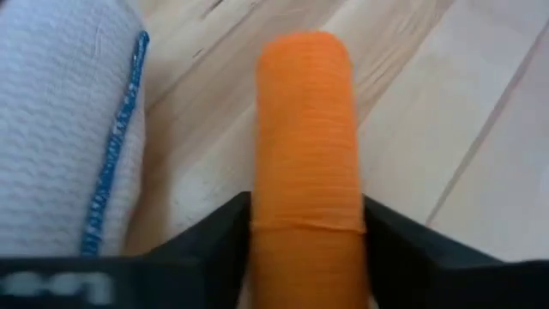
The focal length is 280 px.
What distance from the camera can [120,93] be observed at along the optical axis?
0.269 ft

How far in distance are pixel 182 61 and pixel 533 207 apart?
14.0 cm

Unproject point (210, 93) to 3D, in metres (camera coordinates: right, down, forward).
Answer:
(-0.025, -0.025, 0.107)

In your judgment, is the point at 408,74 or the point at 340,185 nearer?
the point at 340,185

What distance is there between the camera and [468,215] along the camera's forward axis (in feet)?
0.311

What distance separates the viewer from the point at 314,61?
0.298 feet

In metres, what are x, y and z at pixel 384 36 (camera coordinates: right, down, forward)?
(0.045, -0.050, 0.114)

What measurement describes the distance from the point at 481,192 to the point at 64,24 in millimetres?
139

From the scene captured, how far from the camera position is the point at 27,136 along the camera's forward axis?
0.062 meters

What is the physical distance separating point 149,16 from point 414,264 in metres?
0.131

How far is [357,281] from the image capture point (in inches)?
3.08

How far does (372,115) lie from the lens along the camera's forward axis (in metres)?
0.104

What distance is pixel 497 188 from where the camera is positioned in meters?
0.097

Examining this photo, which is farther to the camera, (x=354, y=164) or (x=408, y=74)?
(x=408, y=74)

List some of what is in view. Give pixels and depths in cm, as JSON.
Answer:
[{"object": "beige bandage roll", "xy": [69, 129], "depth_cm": 6.8}, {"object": "orange tube", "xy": [304, 138], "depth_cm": 8.3}]

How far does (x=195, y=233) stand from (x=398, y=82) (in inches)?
3.63

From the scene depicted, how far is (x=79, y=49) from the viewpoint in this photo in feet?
0.241

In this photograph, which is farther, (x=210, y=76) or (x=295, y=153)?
(x=210, y=76)
